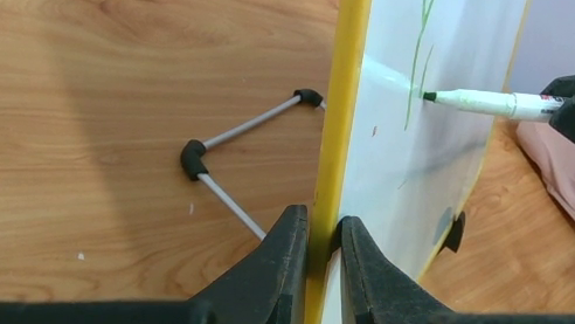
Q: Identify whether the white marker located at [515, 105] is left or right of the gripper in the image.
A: right
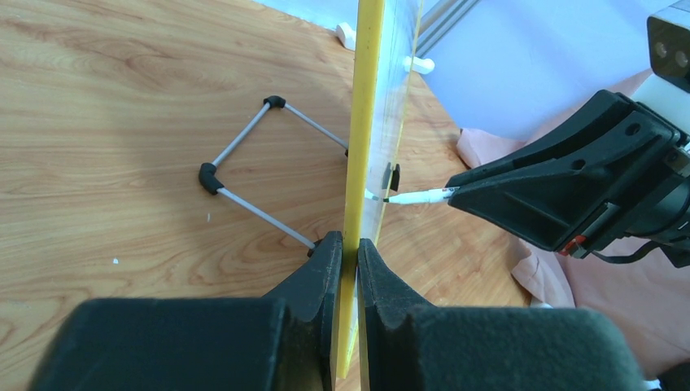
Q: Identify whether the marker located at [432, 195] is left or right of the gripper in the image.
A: right
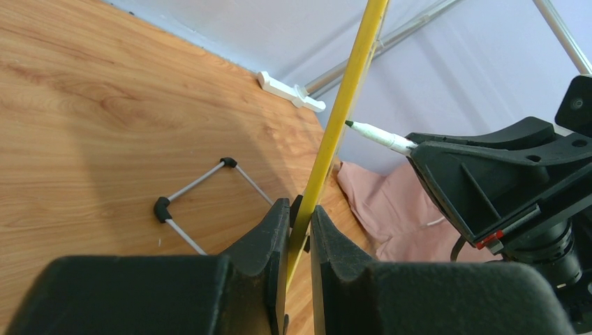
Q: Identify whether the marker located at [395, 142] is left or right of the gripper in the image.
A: right
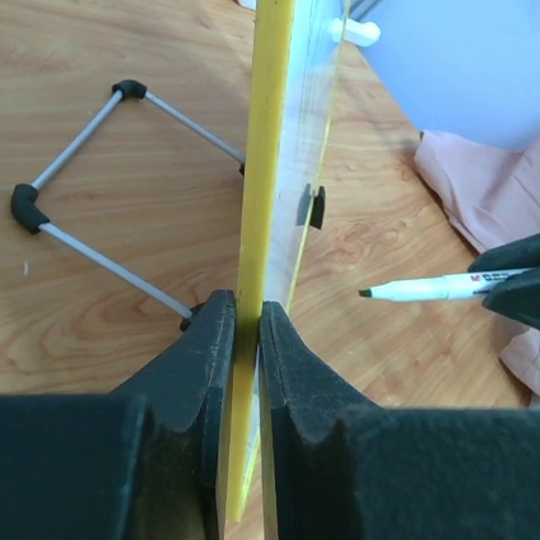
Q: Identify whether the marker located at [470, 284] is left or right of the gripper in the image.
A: right
